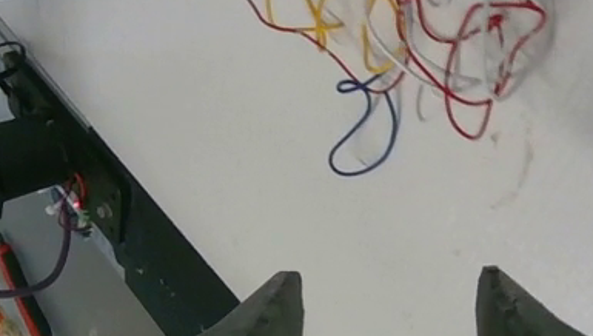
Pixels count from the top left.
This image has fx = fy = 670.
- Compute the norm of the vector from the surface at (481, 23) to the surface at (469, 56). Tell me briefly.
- Best guess: 14 millimeters.
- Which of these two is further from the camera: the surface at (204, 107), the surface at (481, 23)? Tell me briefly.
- Farther: the surface at (204, 107)
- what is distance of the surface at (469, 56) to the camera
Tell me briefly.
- Looks like 250 millimeters.
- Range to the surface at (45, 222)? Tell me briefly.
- Close to 735 millimeters.
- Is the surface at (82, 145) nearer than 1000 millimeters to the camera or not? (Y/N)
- Y
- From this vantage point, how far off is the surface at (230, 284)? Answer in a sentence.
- The depth is 463 millimeters.
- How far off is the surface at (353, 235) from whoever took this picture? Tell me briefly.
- Close to 340 millimeters.
